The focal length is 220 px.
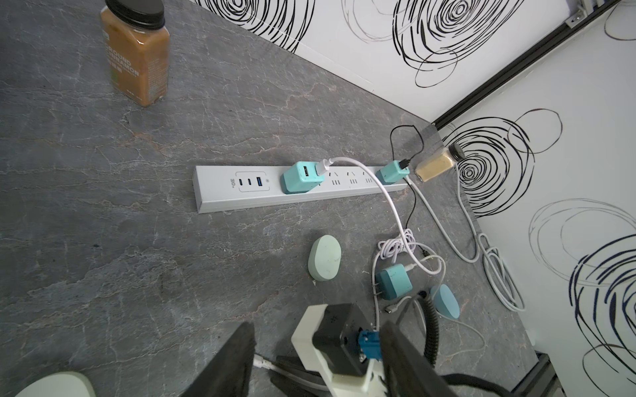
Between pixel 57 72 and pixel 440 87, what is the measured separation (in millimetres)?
856

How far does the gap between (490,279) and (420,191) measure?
282 mm

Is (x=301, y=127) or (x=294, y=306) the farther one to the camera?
(x=301, y=127)

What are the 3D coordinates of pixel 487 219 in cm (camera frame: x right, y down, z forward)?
(55.2, 5.6, 71.7)

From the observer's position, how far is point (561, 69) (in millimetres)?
606

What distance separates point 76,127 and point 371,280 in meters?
0.41

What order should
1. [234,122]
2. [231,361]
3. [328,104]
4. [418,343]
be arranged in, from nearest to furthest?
[231,361]
[234,122]
[418,343]
[328,104]

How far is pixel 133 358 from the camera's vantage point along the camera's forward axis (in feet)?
0.61

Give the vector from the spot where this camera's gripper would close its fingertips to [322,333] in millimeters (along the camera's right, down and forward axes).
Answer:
(4, 30, 49)

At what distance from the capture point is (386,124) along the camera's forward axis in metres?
0.61

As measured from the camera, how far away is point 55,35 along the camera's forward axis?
24.9cm

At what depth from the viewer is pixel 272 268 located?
0.28 metres

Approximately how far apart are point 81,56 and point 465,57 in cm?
82.7

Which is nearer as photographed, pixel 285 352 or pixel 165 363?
pixel 165 363

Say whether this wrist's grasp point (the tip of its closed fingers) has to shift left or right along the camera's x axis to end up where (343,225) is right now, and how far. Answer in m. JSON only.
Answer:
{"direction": "right", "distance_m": 0.046}

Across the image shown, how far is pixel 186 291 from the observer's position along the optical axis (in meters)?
0.22

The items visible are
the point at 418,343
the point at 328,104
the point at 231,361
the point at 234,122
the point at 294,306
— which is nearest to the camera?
the point at 231,361

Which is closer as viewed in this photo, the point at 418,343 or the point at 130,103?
the point at 130,103

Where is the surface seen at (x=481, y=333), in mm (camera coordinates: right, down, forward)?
(348, 263, 468)

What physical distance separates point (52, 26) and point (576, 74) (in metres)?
1.04

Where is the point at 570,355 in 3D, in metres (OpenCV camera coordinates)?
(0.636, 0.362, 0.554)

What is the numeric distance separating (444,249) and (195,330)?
51.4 cm

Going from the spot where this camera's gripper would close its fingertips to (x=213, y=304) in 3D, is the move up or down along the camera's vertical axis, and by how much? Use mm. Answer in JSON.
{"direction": "down", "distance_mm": 50}

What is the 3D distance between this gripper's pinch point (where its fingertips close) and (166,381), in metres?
0.19

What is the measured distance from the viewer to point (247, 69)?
1.302 feet

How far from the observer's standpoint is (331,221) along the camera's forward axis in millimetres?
364

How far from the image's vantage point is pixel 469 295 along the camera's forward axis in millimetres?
500
